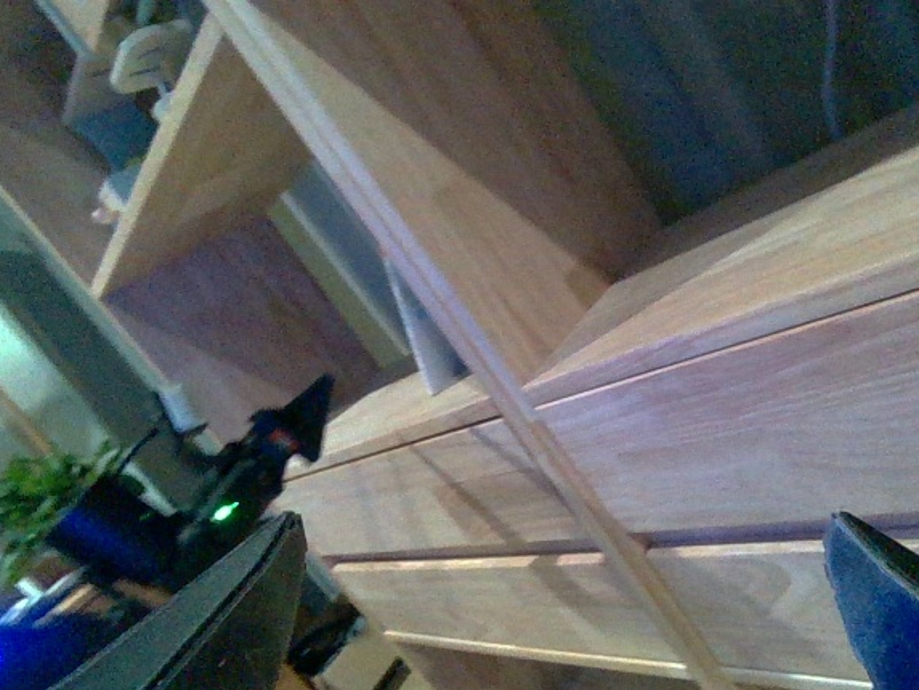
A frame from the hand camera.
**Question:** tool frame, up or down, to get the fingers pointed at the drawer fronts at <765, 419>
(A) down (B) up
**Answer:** A

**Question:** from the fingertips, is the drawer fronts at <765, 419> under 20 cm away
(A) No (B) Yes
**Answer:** A

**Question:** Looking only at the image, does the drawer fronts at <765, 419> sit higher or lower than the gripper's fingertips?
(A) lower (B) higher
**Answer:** B

